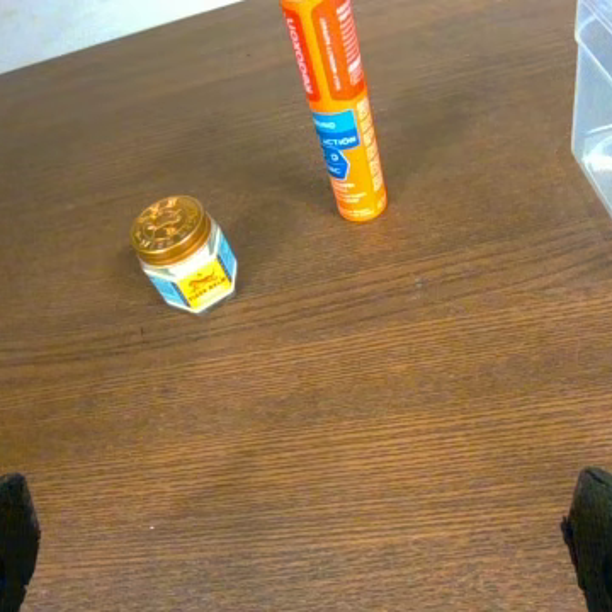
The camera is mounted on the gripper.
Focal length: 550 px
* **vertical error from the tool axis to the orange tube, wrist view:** 4 cm up
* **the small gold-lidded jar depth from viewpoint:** 26 cm
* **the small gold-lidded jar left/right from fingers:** 6 cm left
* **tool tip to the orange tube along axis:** 20 cm
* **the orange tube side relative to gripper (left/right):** right
